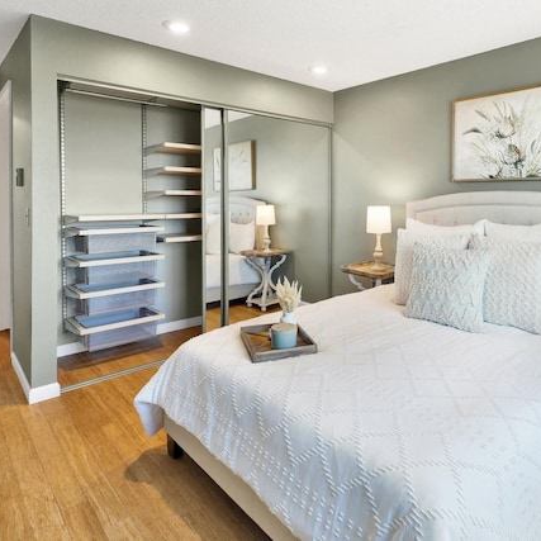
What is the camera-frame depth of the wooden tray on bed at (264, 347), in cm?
203.6
